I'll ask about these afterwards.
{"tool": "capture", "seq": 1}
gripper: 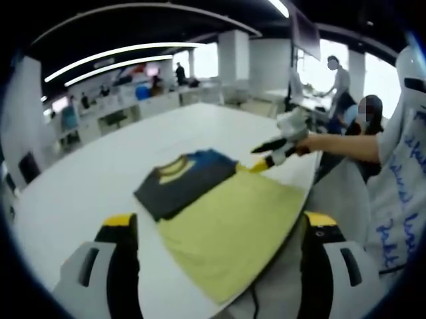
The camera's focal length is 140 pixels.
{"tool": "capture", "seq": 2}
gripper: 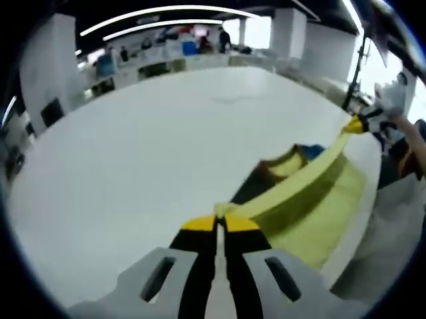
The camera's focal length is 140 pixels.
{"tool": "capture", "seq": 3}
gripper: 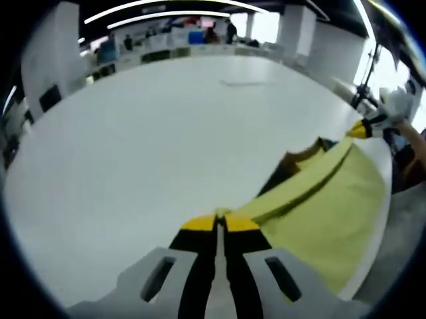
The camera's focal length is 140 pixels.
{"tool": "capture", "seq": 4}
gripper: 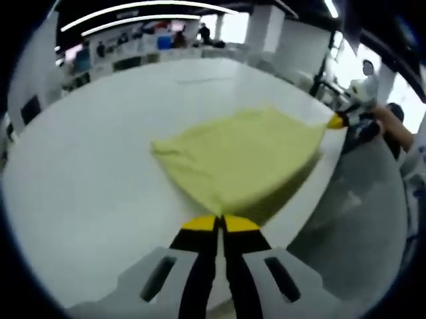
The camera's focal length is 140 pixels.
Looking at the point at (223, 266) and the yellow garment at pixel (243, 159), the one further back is the yellow garment at pixel (243, 159).
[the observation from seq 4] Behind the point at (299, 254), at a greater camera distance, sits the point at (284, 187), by 69 mm.
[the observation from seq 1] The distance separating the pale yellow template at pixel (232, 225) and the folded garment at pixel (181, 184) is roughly 202 mm.
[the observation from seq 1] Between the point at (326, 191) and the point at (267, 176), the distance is 205 mm.
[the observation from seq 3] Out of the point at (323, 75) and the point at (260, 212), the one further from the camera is the point at (323, 75).
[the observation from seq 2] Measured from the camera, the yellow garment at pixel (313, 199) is 196 mm away.
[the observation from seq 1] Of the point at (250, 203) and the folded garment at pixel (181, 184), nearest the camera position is the point at (250, 203).
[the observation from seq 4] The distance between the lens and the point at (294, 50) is 3239 mm.
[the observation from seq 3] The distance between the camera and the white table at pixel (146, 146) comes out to 206 mm.
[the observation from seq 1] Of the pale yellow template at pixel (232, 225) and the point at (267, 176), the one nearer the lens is the pale yellow template at pixel (232, 225).
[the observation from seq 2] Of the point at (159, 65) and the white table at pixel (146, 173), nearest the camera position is the white table at pixel (146, 173).
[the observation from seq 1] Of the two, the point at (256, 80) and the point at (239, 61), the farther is the point at (256, 80).
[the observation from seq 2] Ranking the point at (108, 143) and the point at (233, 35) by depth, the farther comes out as the point at (233, 35).
